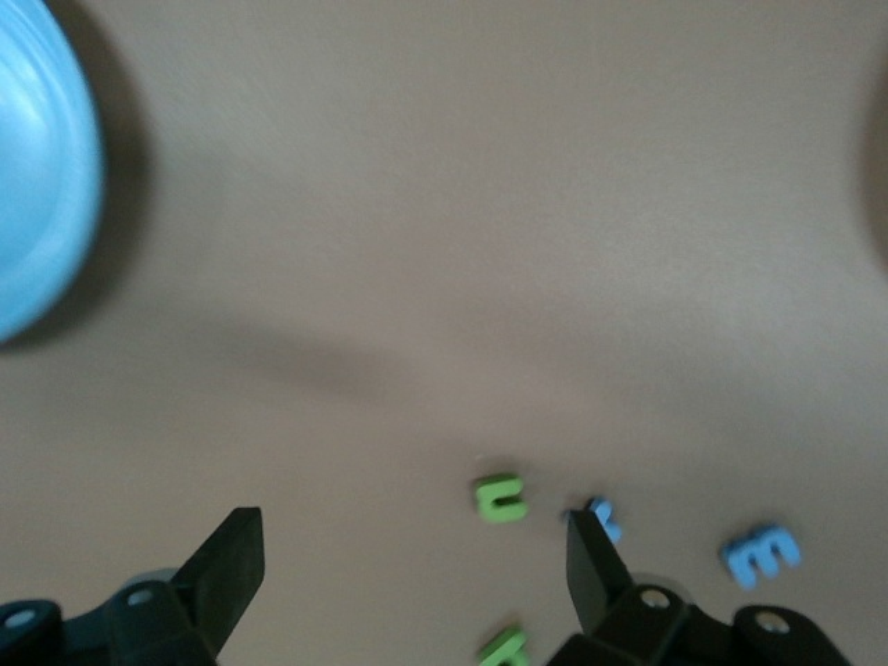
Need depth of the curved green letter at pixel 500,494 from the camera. I'd estimate 11.4 inches.
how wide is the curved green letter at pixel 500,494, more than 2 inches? no
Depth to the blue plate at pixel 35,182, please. I'd say 9.9 inches.
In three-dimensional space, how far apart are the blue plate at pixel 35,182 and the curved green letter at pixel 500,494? My estimate is 10.9 inches.
